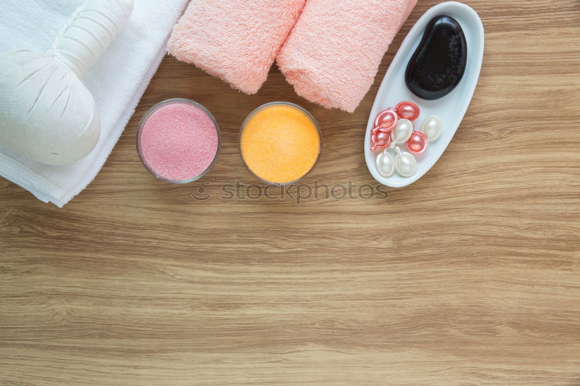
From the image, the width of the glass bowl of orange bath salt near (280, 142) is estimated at 64 millimetres.
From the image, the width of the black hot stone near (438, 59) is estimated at 40 millimetres.
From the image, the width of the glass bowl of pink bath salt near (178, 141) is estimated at 64 millimetres.
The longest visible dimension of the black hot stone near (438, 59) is 65 millimetres.
